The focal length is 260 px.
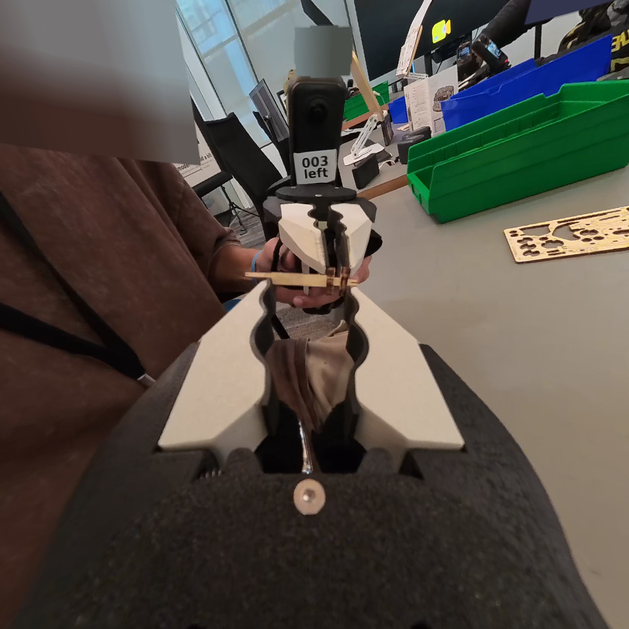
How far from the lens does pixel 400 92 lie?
193.2cm

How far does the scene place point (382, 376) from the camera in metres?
0.080

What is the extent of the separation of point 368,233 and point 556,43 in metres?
4.611

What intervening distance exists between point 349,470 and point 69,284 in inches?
10.34

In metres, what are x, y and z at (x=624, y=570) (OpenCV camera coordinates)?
(0.161, 0.133, 0.137)

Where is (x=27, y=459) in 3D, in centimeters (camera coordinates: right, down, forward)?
(-16.8, 8.5, 15.4)

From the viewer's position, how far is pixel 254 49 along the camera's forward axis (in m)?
4.095

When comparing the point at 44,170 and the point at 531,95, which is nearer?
the point at 44,170

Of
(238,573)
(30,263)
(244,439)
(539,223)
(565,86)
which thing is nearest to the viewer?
(238,573)

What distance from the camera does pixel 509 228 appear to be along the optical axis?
0.394m

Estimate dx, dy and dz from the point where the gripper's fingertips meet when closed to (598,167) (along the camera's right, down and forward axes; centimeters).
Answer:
(43.4, -20.8, 25.0)

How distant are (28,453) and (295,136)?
286 millimetres

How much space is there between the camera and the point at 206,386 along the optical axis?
0.077m

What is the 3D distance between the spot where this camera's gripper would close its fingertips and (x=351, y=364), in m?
0.189

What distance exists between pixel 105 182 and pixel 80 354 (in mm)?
151

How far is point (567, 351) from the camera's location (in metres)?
0.231

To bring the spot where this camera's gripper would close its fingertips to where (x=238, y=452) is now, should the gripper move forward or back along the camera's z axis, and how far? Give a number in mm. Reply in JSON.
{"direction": "back", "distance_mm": 93}

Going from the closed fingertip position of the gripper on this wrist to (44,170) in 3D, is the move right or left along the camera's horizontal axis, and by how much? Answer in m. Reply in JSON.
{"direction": "left", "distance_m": 0.196}

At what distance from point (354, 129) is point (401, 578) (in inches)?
85.99

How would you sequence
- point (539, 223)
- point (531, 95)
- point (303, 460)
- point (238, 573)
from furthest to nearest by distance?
point (531, 95)
point (539, 223)
point (303, 460)
point (238, 573)

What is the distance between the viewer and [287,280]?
0.144m

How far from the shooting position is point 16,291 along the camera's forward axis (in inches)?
6.52

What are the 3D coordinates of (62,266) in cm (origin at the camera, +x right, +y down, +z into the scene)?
(-18.3, -3.5, 19.1)

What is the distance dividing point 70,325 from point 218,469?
0.644 feet

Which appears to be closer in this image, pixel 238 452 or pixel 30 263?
pixel 238 452

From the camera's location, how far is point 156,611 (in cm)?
3.8

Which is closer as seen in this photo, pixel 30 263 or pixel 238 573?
pixel 238 573
